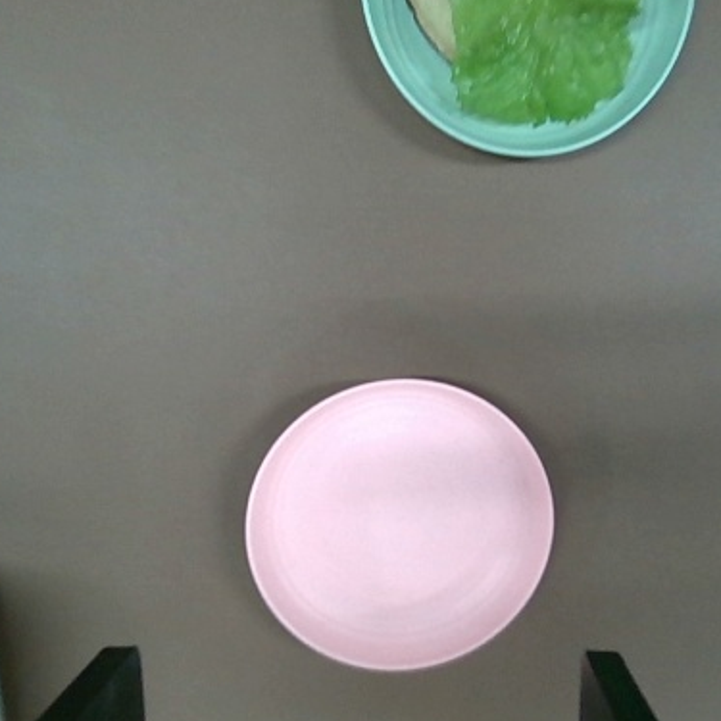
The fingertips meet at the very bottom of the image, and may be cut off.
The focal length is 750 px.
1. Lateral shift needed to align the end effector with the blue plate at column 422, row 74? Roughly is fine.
right by 18 mm
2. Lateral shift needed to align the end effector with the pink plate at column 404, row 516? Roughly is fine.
right by 8 mm
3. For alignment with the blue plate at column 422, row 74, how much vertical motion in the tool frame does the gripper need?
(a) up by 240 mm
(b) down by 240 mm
(a)
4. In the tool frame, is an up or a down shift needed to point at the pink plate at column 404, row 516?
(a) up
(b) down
(b)
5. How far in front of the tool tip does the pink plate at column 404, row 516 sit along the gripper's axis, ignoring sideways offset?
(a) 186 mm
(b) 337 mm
(b)
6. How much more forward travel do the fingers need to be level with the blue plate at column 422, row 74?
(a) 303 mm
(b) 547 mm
(a)
